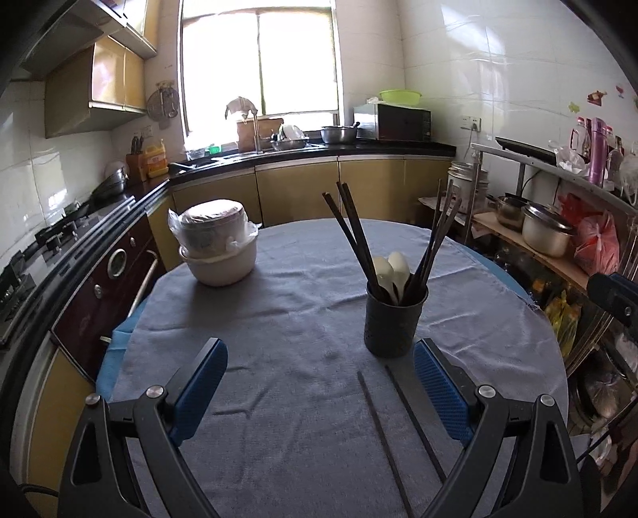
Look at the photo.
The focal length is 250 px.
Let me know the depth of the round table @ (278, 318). 412 mm
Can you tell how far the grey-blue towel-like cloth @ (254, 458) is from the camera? 214 mm
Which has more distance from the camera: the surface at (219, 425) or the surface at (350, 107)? the surface at (350, 107)
